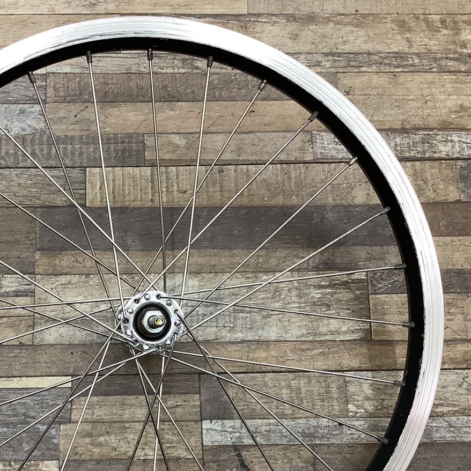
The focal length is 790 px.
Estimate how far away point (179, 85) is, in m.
0.674
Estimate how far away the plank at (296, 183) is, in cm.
66.1
